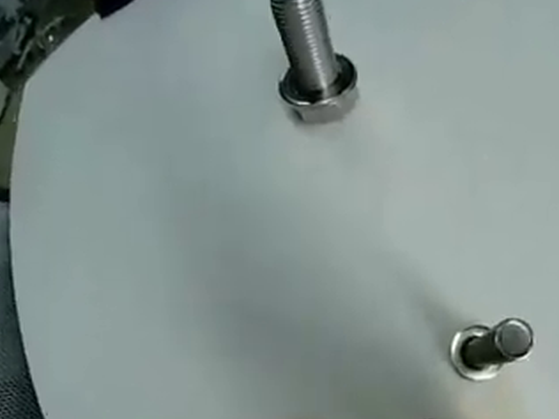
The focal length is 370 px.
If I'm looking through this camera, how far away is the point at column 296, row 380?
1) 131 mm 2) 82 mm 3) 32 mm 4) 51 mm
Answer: 1)
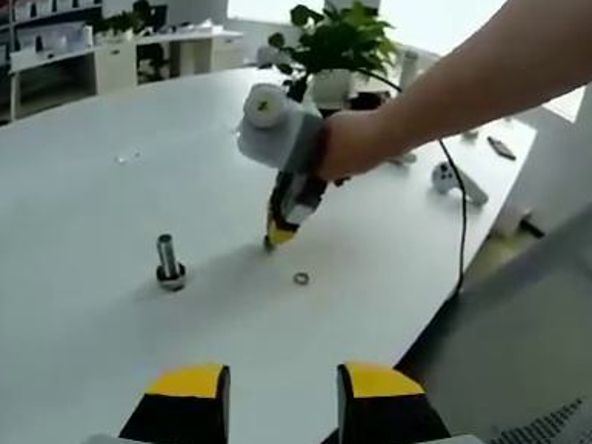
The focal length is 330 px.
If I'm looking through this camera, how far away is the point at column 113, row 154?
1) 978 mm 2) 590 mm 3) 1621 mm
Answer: 2)
